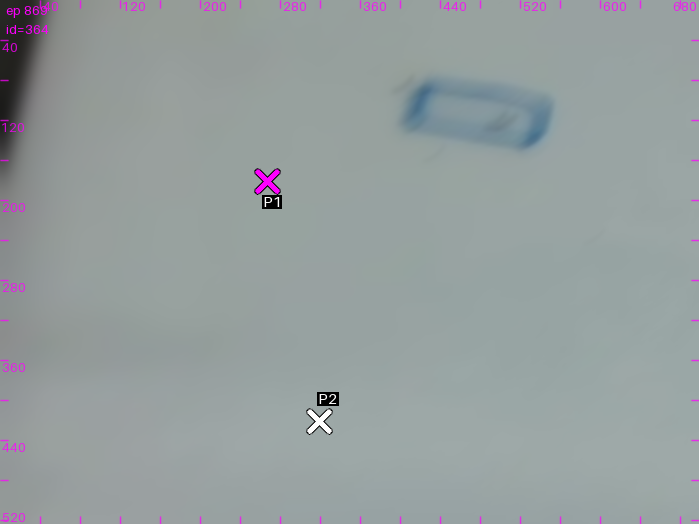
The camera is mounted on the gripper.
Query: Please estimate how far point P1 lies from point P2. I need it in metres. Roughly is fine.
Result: 0.08
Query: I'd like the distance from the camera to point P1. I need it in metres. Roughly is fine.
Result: 0.39
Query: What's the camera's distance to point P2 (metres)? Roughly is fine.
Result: 0.32
